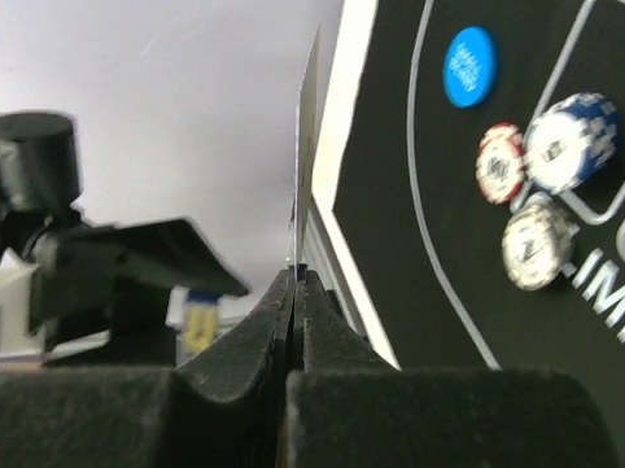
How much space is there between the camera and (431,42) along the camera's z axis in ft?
1.234

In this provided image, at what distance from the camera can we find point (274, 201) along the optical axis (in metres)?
0.777

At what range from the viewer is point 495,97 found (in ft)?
1.008

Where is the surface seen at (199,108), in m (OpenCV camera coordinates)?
(-0.143, -0.159, 0.639)

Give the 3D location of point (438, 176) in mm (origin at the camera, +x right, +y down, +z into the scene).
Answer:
(95, -43, 379)

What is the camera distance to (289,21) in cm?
59.0

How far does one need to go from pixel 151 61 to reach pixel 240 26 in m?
0.111

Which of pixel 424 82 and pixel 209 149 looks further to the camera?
pixel 209 149

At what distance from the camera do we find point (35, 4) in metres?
0.513

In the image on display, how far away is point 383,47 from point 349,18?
0.319 feet

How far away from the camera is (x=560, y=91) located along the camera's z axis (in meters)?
0.256

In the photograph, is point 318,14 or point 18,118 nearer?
point 18,118

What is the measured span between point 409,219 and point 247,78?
0.313 metres

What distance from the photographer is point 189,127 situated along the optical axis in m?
0.654

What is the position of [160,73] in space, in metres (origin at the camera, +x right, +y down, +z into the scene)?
(-0.180, -0.191, 0.595)

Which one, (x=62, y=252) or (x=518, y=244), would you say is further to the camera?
(x=62, y=252)

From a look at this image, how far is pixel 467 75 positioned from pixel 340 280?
331 millimetres

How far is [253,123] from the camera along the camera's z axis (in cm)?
67.3

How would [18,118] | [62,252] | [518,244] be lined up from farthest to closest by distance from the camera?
1. [18,118]
2. [62,252]
3. [518,244]

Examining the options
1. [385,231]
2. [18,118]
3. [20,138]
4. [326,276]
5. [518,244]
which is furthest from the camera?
[326,276]

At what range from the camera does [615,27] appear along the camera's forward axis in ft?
0.727

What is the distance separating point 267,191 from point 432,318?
16.28 inches

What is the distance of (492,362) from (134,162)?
51.8 cm
